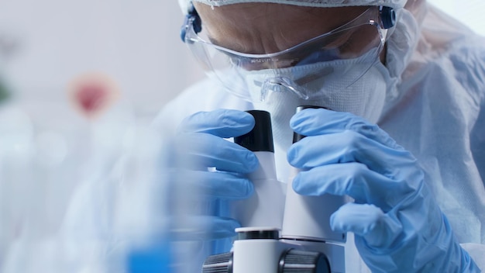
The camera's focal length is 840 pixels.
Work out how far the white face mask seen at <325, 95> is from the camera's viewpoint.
66.4cm
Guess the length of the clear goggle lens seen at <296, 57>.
14.1cm
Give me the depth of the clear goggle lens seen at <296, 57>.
65.2cm
